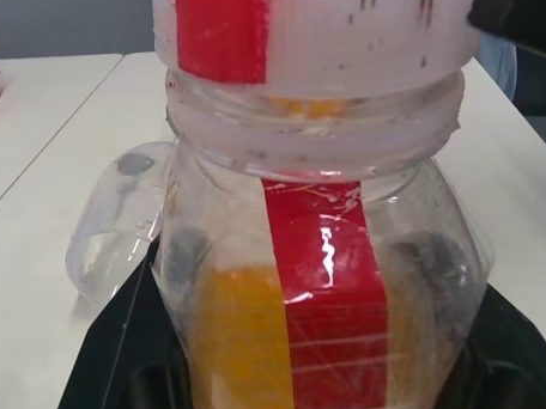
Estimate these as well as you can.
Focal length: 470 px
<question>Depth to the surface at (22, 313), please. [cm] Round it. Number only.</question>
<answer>24</answer>
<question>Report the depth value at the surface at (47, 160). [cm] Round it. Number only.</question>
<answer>37</answer>
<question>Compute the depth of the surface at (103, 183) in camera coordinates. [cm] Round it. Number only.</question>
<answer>24</answer>
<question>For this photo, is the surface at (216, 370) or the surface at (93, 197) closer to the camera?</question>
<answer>surface at (216, 370)</answer>
